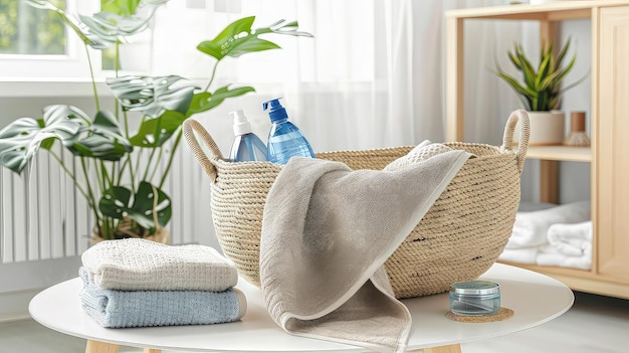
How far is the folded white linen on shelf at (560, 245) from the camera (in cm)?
252.0
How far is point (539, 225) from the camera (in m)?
2.589
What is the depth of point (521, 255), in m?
2.607
